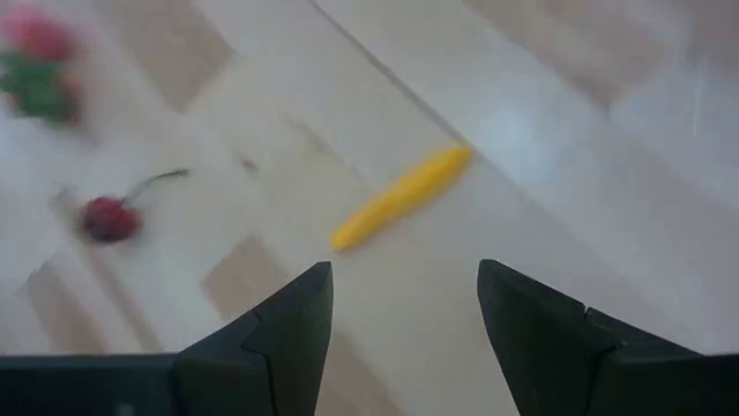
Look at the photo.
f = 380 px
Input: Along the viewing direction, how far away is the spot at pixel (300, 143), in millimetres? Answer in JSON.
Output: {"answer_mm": 177}
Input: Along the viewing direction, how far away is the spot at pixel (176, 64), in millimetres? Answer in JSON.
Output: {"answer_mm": 202}
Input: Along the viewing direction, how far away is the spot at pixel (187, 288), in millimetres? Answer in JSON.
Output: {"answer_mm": 181}
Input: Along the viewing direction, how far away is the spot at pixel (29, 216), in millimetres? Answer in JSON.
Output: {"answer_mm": 212}
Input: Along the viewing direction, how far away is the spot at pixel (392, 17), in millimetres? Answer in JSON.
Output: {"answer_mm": 175}
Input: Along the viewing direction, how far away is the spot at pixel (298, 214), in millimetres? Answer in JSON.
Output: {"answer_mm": 172}
